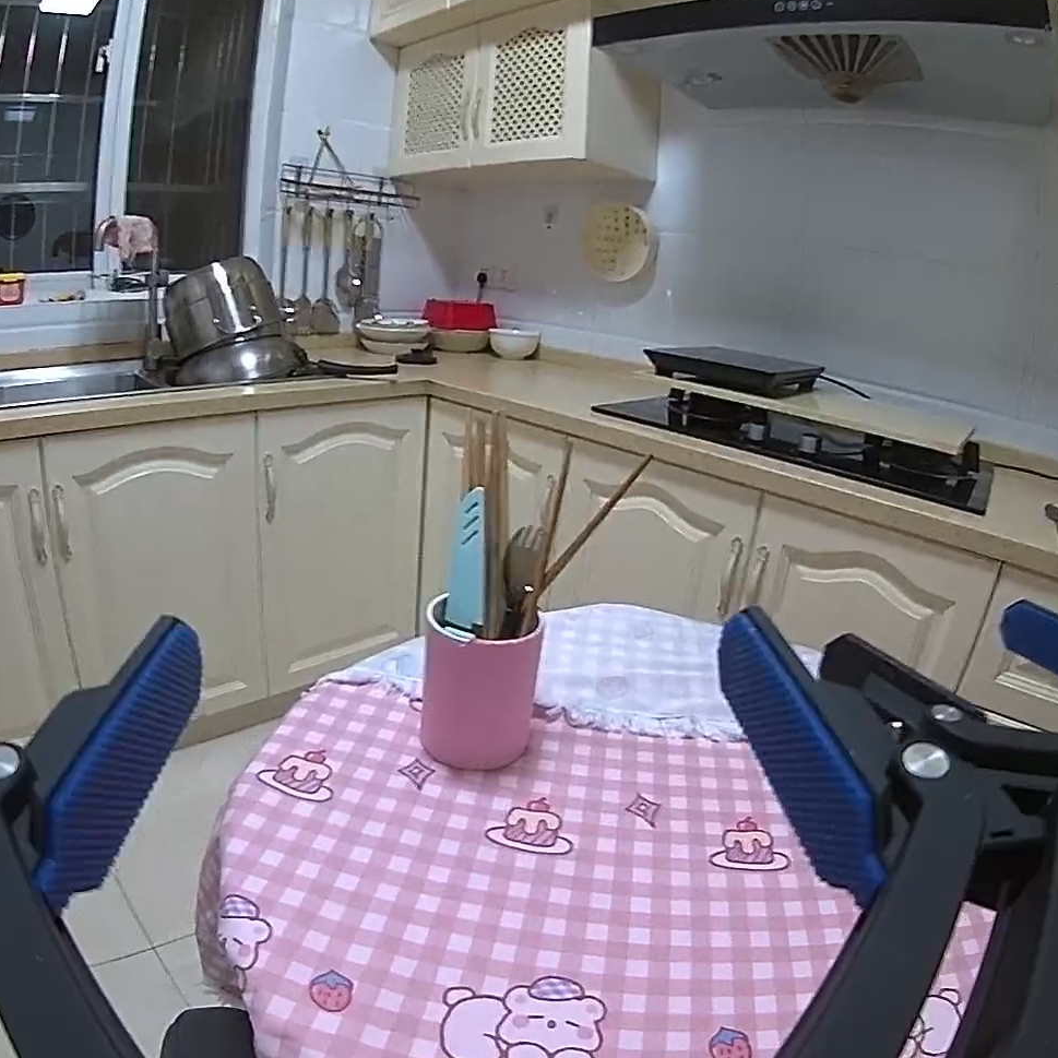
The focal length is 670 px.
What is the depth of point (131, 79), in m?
1.458
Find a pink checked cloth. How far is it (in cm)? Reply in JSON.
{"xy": [599, 928], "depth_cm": 29.4}
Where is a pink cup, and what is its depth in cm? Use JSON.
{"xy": [478, 687], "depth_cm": 41.7}
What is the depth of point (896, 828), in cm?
6.4
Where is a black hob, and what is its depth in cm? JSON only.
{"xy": [915, 470], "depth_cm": 97.5}
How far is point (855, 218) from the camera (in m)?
1.271
